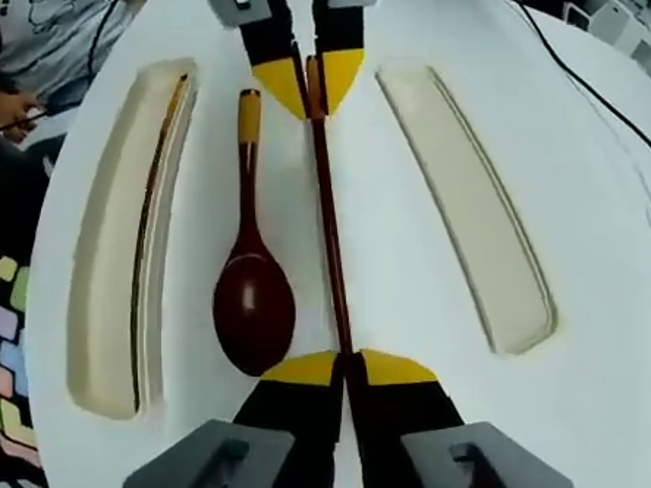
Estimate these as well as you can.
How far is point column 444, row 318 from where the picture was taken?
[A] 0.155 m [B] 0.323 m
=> A
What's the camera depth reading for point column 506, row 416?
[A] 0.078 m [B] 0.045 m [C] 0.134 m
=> C
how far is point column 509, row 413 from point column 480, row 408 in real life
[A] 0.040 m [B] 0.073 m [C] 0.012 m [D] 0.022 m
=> D
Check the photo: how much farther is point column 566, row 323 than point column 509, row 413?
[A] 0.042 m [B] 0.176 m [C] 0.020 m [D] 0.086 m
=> C
